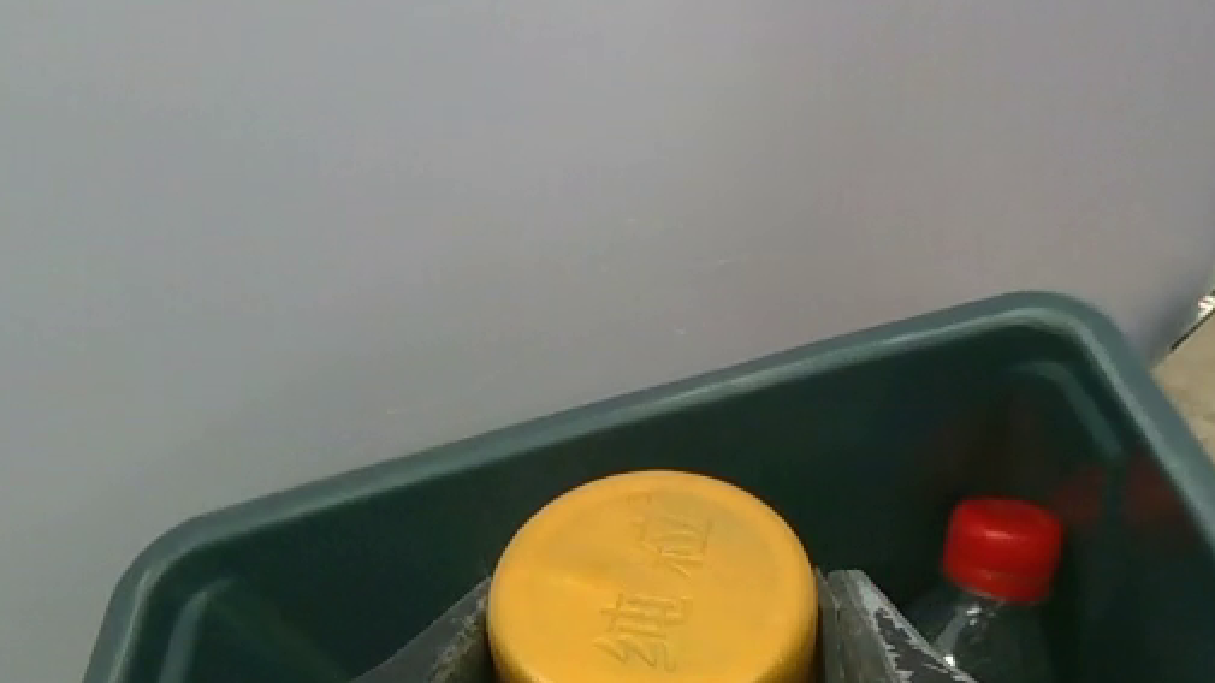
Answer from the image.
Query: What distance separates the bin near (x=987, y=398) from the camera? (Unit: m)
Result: I'd say 0.278 m.
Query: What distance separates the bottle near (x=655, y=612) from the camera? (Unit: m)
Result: I'd say 0.113 m.
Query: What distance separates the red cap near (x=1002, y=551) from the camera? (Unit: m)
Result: I'd say 0.290 m.
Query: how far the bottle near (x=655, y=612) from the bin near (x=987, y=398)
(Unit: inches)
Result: roughly 7.2 in
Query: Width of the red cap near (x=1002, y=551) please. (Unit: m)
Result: Probably around 0.031 m.
